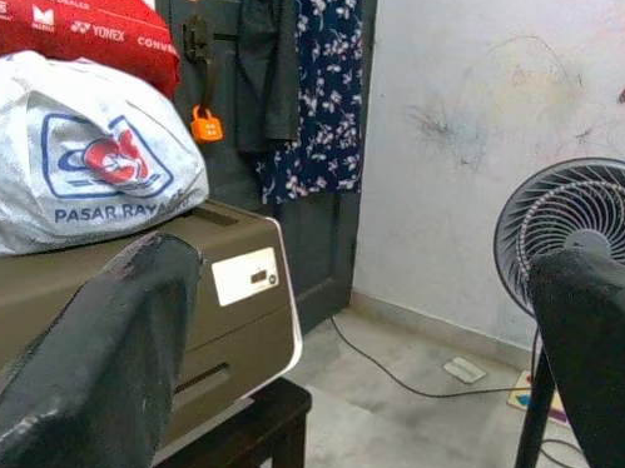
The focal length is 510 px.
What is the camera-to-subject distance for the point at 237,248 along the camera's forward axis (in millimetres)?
607

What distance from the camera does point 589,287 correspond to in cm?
7.8

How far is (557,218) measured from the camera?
741 mm

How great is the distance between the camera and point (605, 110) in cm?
130.9

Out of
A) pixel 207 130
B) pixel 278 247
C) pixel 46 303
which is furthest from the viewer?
pixel 207 130

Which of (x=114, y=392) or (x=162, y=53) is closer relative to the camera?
(x=114, y=392)

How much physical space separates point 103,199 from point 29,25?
0.22m

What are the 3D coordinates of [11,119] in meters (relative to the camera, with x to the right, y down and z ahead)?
(-0.314, -0.120, 0.543)

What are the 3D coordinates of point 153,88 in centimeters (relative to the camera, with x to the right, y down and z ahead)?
(-22.6, -20.8, 73.4)

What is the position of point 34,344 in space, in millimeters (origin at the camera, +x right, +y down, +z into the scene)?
(-34, 14, 64)

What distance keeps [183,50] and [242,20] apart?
0.17 m

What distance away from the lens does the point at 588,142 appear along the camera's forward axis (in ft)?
4.43

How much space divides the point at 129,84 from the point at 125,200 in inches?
6.40

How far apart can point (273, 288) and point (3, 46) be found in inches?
16.74

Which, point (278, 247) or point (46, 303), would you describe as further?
point (278, 247)

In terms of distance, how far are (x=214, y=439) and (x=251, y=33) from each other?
0.86 meters

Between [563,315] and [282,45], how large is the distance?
1.17 m

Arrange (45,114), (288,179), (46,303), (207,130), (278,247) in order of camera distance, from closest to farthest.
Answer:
1. (46,303)
2. (45,114)
3. (278,247)
4. (207,130)
5. (288,179)

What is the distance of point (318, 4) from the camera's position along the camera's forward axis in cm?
131.2

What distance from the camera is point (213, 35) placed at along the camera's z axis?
1.12 meters

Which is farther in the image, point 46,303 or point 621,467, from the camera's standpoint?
point 46,303

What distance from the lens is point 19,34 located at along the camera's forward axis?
60.3 cm

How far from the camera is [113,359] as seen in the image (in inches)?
2.47
